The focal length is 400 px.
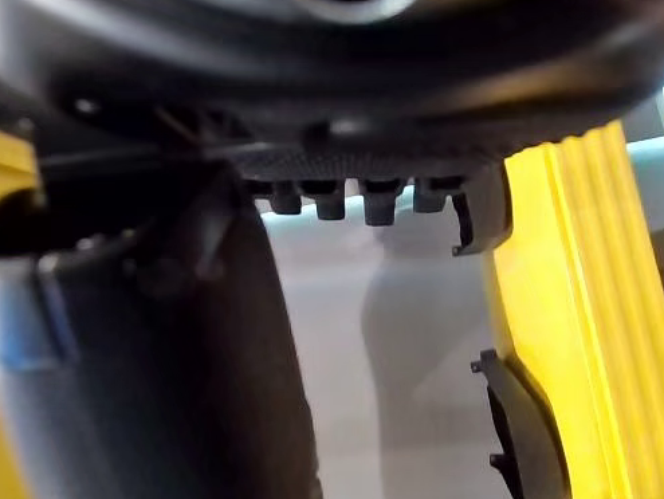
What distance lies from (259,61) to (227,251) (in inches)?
1.05

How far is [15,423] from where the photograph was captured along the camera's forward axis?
0.187 ft

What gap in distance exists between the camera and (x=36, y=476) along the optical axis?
60 mm

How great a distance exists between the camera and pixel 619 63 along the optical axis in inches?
2.18

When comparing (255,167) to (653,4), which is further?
(255,167)

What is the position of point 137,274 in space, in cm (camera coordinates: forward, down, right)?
(4.6, 0.3, -2.2)

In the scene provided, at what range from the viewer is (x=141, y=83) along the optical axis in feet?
0.173

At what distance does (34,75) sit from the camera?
5.2 cm

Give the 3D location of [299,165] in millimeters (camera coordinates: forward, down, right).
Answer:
(75, -15, -6)

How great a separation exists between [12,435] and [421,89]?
78 mm

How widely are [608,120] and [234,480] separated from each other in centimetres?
7.9

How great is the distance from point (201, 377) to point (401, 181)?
79 mm

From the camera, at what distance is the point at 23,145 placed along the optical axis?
0.127 metres

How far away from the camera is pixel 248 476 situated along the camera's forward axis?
2.49 inches

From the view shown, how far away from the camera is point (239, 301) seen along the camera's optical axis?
6.2 centimetres

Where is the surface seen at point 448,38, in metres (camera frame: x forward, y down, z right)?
(0.051, -0.026, 0.014)

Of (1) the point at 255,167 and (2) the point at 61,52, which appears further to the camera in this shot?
(1) the point at 255,167

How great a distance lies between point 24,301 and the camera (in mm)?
49

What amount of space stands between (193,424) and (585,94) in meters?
0.072
